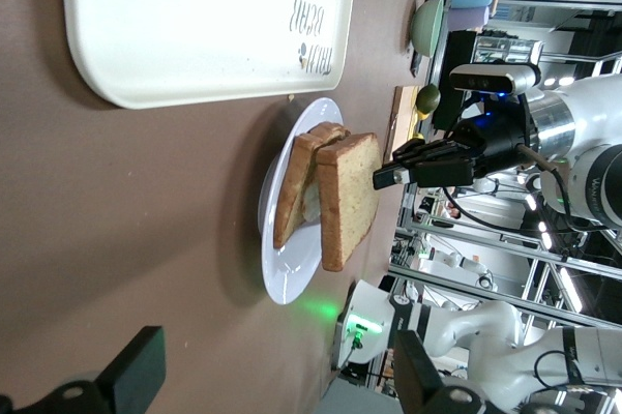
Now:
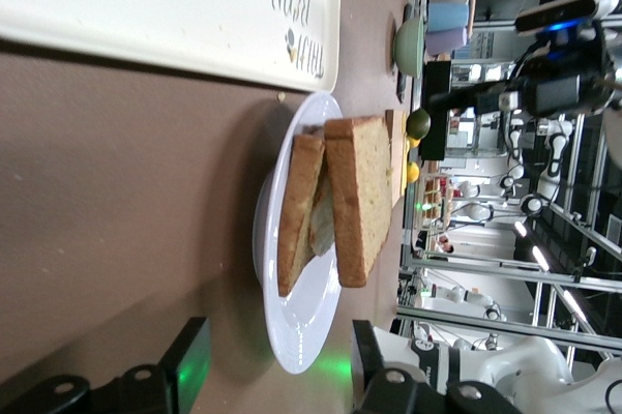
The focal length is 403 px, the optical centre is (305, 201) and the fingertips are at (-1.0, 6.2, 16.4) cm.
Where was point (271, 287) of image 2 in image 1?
[267, 242]
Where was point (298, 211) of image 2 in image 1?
[293, 190]
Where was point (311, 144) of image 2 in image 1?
[306, 144]
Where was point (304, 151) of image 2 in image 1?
[301, 149]
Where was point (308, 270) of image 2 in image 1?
[299, 232]
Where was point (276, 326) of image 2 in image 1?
[270, 270]
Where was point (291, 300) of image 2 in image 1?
[283, 252]
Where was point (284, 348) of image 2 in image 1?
[273, 285]
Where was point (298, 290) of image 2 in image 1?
[289, 245]
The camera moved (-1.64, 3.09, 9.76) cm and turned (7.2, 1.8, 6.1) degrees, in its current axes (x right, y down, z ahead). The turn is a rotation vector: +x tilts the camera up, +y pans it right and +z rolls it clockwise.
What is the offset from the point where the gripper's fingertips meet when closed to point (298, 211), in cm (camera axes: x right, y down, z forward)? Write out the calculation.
In image 1: (293, 190)
Lens distortion: small
Without the rotation = (293, 190) rotated by (-7.2, -1.8, -6.1) degrees = (282, 243)
Parallax in y = 243 - 211 = 32 px
Pixels from centre = 243 - 201 = 42 px
Depth = (focal length × move down - pixels from centre × move ahead) / parallax = (403 × 3.09 - 42 × 9.76) / 32 = (1245.27 - 409.92) / 32 = 835.35 / 32 = 26.1 cm
Right of the camera = (x - centre x) × depth / focal length = (298 - 305) × 26.1 / 403 = -0.5 cm
Down from the camera = (y - centre y) × depth / focal length = (211 - 201) × 26.1 / 403 = 0.6 cm
From the fingertips = (right, down, depth) - fingertips = (-0.5, 0.6, 26.1) - (-1.0, 6.2, 16.4) = (0.5, -5.6, 9.7) cm
Between the fingers? no
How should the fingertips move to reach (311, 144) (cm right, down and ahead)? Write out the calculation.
In image 1: (306, 144)
Lens distortion: small
Without the rotation = (306, 144) rotated by (-7.2, -1.8, -6.1) degrees = (290, 196)
Parallax in y = 196 - 144 = 52 px
Pixels from centre = 196 - 201 = -5 px
Depth = (focal length × move down - pixels from centre × move ahead) / parallax = (403 × 3.09 - (-5) × 9.76) / 52 = (1245.27 - (-48.8)) / 52 = 1294.07 / 52 = 24.9 cm
Right of the camera = (x - centre x) × depth / focal length = (311 - 305) × 24.9 / 403 = 0.4 cm
Down from the camera = (y - centre y) × depth / focal length = (144 - 201) × 24.9 / 403 = -3.5 cm
From the fingertips = (right, down, depth) - fingertips = (0.4, -3.5, 24.9) - (-1.0, 6.2, 16.4) = (1.4, -9.7, 8.5) cm
Between the fingers? no
